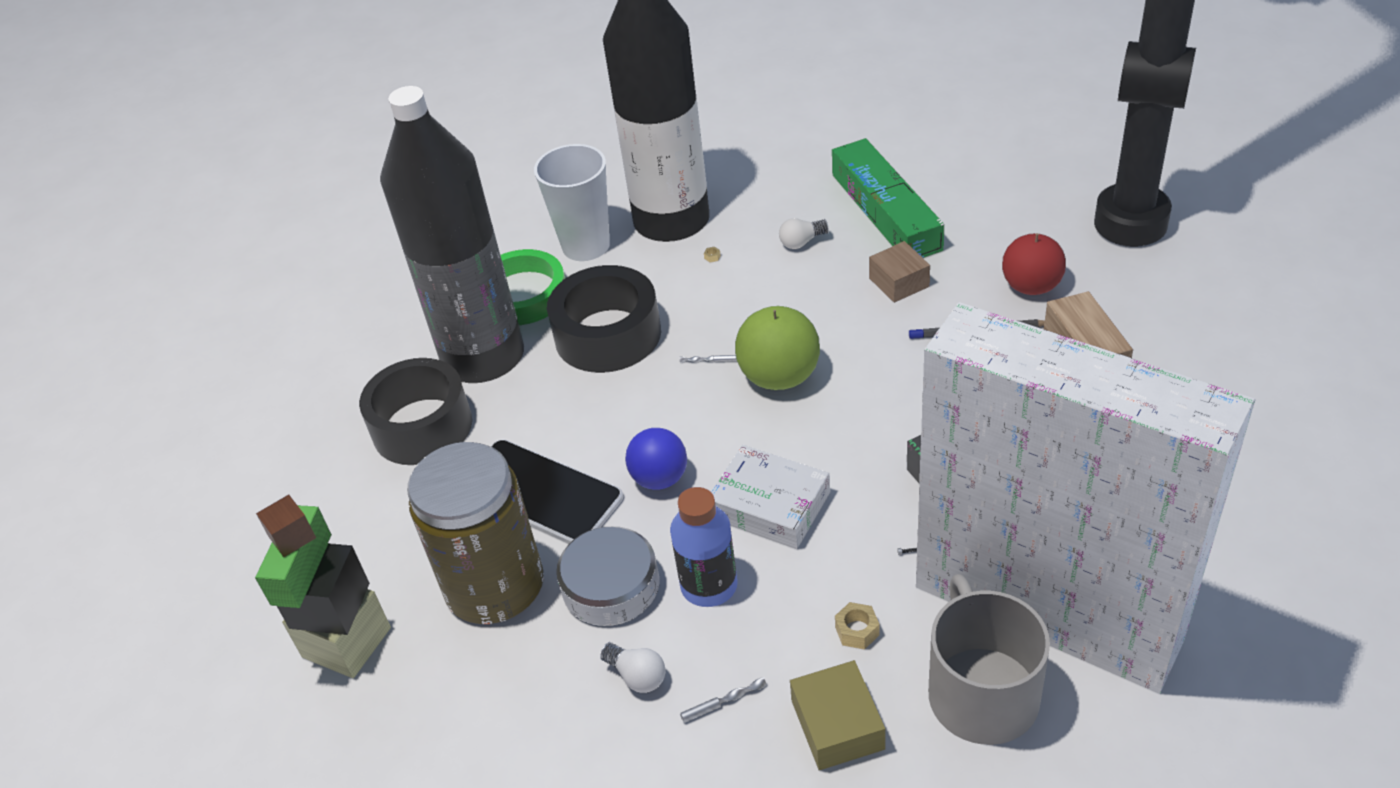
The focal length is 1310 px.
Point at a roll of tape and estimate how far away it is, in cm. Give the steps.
Location: (601, 297)
Edge pixels: (551, 327), (657, 310)
Size in the image = sqrt((657 - 551)^2 + (327 - 310)^2) = 107 px
Physical size ≈ 10.7 cm
Depth = focal length * physical size / size in the image = 1310 * 10.7 / 107 = 131.0 cm
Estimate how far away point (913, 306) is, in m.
1.345
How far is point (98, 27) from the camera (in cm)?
193.9
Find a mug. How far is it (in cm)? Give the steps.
Location: (987, 655)
Edge pixels: (973, 742), (998, 592)
Size in the image = sqrt((998 - 973)^2 + (742 - 592)^2) = 152 px
Physical size ≈ 11.5 cm
Depth = focal length * physical size / size in the image = 1310 * 11.5 / 152 = 99.1 cm
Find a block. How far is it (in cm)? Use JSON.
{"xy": [295, 567], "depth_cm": 100.4}
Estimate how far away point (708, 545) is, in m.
1.053
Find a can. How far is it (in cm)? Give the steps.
Location: (608, 575)
Edge pixels: (559, 585), (656, 566)
Size in the image = sqrt((656 - 559)^2 + (585 - 566)^2) = 99 px
Physical size ≈ 8.3 cm
Depth = focal length * physical size / size in the image = 1310 * 8.3 / 99 = 109.8 cm
